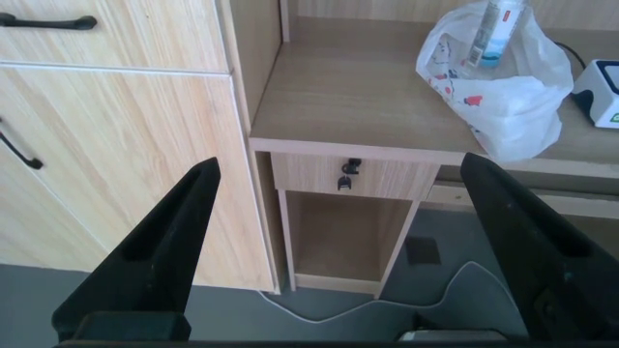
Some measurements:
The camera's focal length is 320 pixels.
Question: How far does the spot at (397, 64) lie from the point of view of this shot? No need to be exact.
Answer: Around 65 cm.

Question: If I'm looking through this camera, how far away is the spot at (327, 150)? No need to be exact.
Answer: It's 51 cm away.

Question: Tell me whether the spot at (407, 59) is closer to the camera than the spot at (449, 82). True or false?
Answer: false

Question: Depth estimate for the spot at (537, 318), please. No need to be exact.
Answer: I'd say 9 cm.

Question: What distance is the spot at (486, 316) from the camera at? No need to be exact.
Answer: 100 cm, roughly.

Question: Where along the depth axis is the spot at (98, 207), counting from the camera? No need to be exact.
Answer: Approximately 69 cm.

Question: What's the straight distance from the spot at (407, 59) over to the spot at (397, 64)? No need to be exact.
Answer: ~3 cm

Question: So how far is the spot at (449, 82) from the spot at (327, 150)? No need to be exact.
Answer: My estimate is 22 cm.

